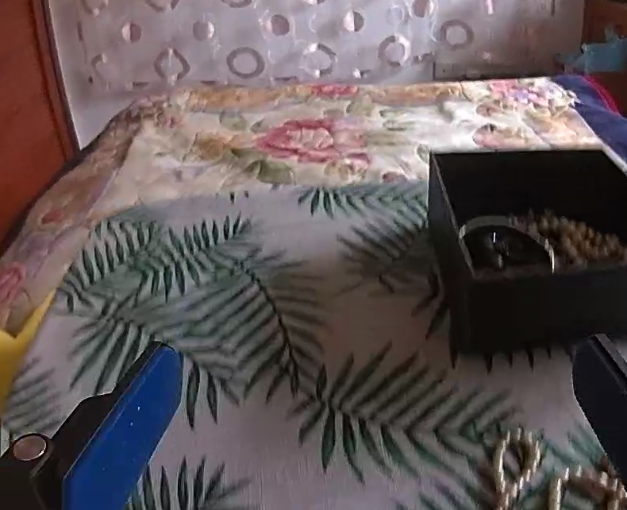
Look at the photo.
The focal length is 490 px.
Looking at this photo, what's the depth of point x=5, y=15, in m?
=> 0.844 m
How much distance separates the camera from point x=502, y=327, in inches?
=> 8.9 in
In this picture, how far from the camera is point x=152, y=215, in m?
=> 0.382 m
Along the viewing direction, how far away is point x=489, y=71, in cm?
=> 199.5 cm
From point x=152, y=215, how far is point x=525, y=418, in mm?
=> 308 mm
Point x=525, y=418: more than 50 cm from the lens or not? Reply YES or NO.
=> NO
